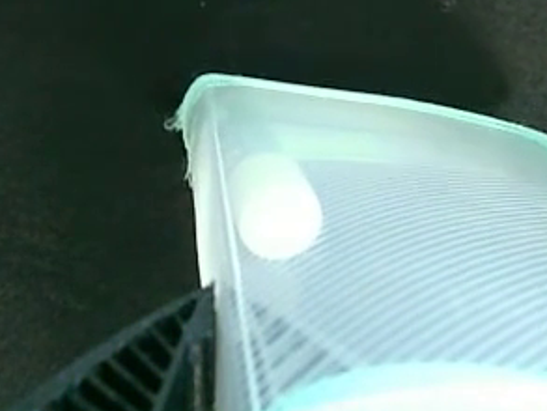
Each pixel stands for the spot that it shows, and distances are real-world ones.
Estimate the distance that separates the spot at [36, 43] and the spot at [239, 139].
6.2 cm
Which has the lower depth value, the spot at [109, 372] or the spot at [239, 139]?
the spot at [109, 372]
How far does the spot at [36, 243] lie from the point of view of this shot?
23.1 cm
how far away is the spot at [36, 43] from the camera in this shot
21.9 cm
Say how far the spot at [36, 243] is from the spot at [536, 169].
13.7 cm
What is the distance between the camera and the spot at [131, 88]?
22.5 cm
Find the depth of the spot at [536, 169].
22.9 cm
